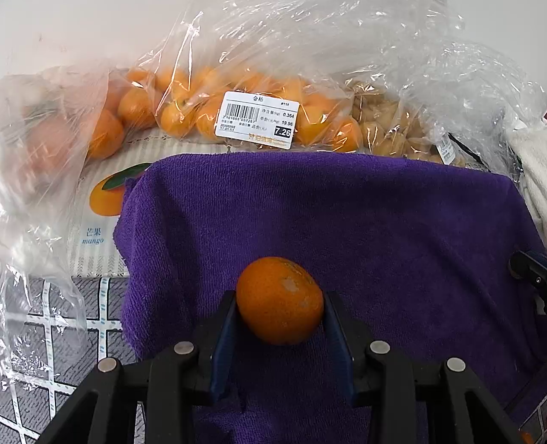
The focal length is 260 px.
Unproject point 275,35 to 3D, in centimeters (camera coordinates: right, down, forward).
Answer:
(0.0, -15.5, 17.7)

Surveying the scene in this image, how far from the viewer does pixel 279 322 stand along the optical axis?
101 millimetres

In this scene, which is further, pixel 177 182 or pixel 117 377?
pixel 177 182

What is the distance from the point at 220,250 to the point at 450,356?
16.3cm

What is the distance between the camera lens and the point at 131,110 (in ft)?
0.59

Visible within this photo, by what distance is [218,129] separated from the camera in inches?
7.14

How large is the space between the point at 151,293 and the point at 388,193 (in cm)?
15.7

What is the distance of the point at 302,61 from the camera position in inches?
7.68

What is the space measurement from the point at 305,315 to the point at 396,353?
4.2 centimetres

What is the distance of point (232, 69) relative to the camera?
180 mm

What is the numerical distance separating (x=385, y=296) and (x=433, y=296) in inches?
1.59

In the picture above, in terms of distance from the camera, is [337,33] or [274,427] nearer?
[274,427]

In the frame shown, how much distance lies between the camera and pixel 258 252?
5.80 inches

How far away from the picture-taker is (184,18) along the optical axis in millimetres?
152

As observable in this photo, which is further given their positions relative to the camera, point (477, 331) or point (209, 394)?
point (477, 331)

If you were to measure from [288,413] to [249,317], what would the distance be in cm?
5.7

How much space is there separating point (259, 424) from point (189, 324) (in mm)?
61

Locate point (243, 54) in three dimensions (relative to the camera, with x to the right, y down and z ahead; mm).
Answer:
(-25, -134, 178)

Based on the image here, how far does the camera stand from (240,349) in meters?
0.12

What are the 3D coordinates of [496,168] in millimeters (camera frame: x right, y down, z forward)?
(298, -75, 251)

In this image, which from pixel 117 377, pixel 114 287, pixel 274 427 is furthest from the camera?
pixel 114 287

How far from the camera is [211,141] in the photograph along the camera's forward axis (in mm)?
190

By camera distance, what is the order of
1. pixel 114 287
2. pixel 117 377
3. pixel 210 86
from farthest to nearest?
pixel 210 86 → pixel 114 287 → pixel 117 377
